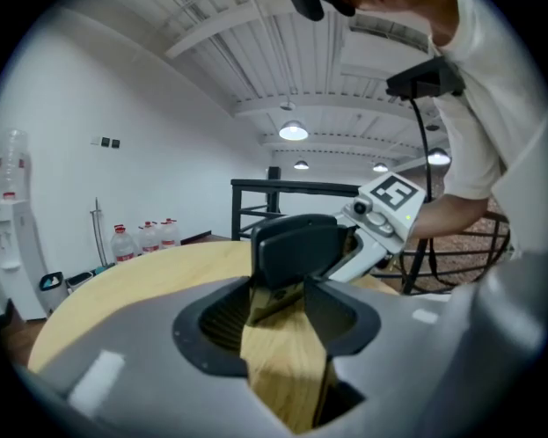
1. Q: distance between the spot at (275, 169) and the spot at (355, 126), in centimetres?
306.2
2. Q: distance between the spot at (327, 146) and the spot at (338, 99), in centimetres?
309.8
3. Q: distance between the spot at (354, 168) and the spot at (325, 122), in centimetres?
311.2
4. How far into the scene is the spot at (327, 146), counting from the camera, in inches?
187.0
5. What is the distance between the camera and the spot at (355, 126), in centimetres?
287.9
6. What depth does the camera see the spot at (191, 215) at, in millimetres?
1982
